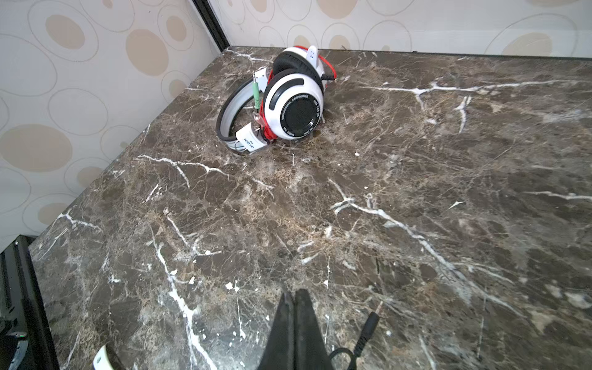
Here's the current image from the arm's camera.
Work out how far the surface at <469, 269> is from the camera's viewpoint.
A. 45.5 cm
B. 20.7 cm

B

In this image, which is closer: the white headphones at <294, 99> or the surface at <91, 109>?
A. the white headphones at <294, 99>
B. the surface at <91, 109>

A

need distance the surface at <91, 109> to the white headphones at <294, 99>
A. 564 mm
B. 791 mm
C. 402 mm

A

